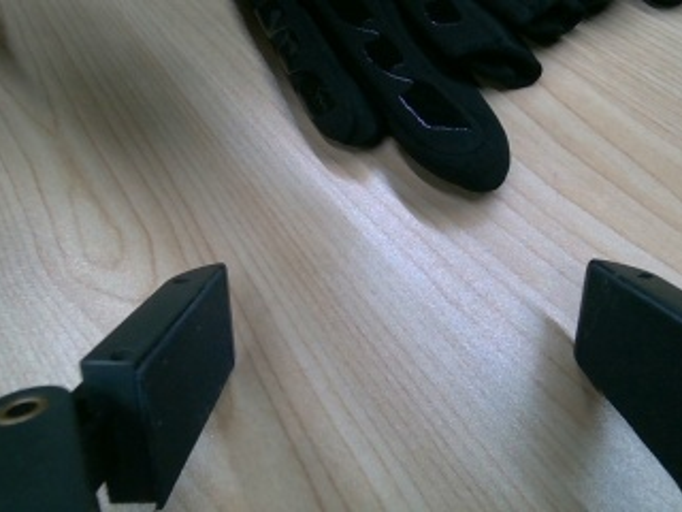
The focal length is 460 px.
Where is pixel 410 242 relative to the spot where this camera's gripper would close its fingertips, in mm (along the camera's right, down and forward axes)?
(4, -12, 6)

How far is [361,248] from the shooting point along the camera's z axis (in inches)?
4.63

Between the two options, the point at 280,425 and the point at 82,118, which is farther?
the point at 82,118

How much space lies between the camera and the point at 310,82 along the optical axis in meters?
0.132

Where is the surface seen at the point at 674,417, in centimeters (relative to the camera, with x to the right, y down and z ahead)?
(4.9, 2.4, 6.5)

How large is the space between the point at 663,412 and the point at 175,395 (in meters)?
0.073

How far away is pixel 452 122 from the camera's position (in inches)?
4.62

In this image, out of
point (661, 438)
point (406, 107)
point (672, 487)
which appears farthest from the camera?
point (406, 107)

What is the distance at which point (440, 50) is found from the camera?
13.1 cm

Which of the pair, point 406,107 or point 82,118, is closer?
point 406,107

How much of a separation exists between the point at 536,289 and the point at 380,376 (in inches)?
1.73

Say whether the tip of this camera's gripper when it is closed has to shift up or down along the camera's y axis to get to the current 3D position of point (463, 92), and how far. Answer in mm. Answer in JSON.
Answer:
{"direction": "up", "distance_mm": 53}

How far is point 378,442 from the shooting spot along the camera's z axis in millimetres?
96

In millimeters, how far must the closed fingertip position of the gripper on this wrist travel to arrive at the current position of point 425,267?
9

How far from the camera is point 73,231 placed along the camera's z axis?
0.123 m

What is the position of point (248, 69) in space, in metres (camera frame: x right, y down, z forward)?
(-0.030, -0.060, 0.151)

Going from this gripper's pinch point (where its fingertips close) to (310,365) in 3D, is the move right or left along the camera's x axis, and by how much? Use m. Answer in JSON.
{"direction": "left", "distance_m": 0.021}

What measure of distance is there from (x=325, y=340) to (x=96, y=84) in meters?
0.112

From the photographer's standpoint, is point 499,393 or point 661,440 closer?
point 661,440

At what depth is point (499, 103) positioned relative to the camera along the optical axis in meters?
0.140

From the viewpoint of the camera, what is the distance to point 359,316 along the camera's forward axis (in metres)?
0.109

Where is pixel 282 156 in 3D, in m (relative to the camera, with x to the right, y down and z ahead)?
(-0.016, -0.028, 0.133)

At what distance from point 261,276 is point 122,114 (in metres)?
0.072

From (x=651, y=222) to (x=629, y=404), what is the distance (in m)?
0.064

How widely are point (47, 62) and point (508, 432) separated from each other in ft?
0.574

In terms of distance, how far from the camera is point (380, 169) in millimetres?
129

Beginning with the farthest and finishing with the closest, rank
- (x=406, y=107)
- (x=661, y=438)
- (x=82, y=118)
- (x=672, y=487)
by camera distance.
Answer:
1. (x=82, y=118)
2. (x=406, y=107)
3. (x=672, y=487)
4. (x=661, y=438)
